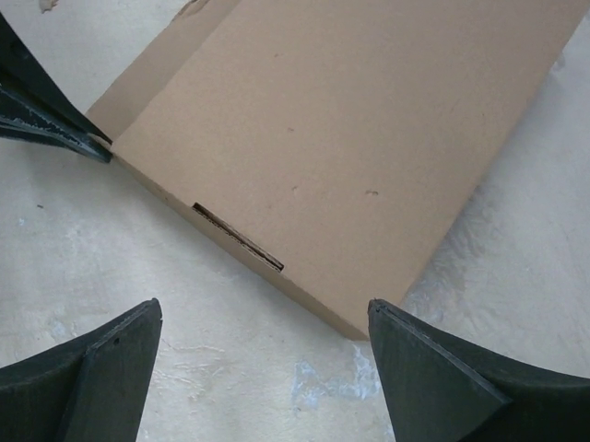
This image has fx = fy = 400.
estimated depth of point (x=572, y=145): 307 mm
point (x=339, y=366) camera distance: 259 mm
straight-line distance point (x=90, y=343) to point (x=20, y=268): 218 mm
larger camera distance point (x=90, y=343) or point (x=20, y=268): point (x=20, y=268)
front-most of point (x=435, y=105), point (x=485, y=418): point (x=485, y=418)
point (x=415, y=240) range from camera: 217 mm
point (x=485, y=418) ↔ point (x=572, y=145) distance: 306 mm
